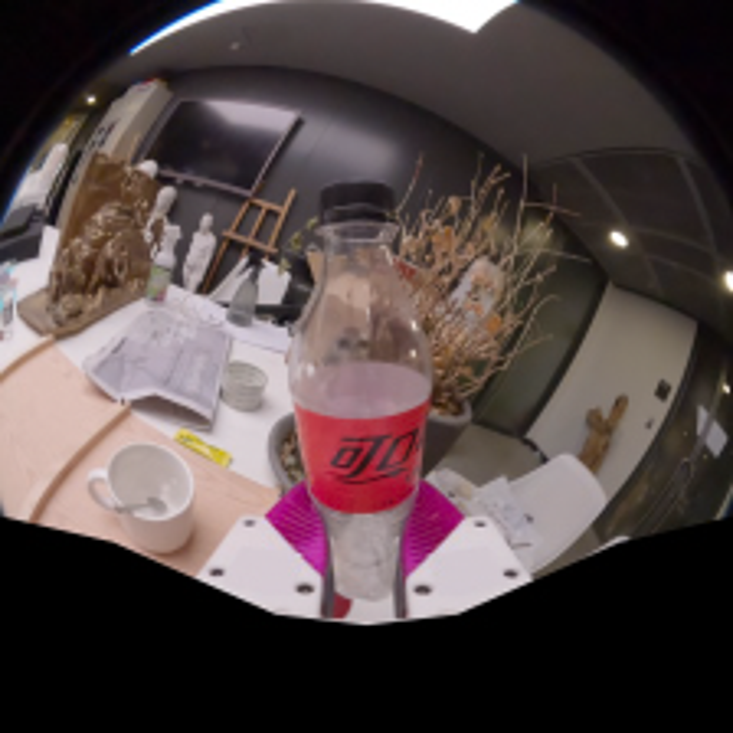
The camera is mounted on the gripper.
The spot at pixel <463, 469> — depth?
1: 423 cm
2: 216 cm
2
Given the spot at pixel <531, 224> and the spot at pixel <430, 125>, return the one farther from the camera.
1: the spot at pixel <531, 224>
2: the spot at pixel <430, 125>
1
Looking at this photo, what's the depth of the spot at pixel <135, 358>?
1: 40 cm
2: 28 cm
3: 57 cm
1
